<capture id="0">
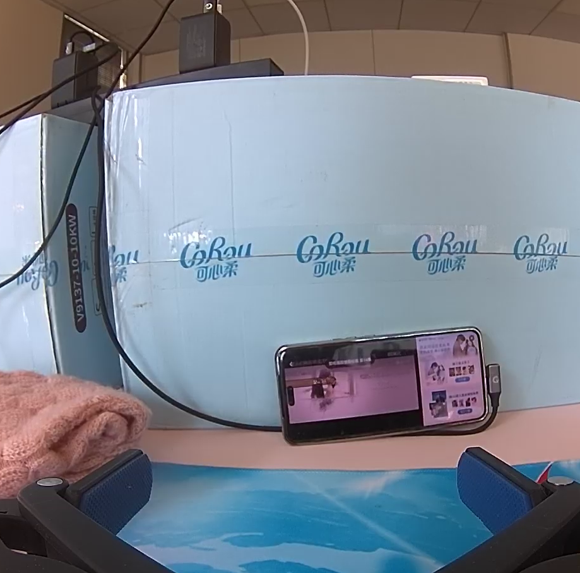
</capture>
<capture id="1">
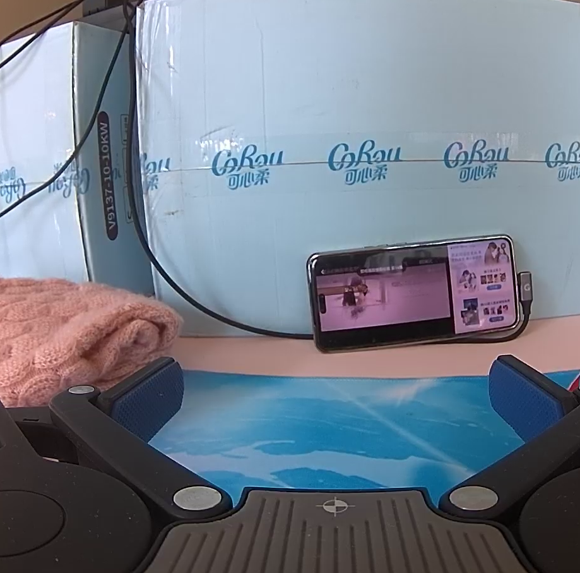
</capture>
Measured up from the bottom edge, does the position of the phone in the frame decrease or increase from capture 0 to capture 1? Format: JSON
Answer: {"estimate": "increase"}
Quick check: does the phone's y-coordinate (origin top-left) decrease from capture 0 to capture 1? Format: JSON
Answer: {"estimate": "yes"}
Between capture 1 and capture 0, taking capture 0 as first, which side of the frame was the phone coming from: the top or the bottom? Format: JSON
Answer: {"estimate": "the bottom"}
